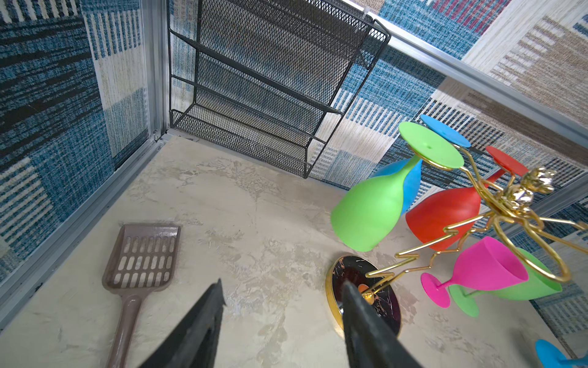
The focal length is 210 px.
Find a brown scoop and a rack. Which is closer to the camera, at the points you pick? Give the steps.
Brown scoop: at (141, 262), depth ≈ 32.0 cm
Rack: at (276, 54), depth ≈ 47.2 cm
Compare the depths: 32.0 < 47.2
Closer: brown scoop
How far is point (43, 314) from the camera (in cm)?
25.3
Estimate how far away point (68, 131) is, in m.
0.328
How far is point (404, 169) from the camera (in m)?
0.256
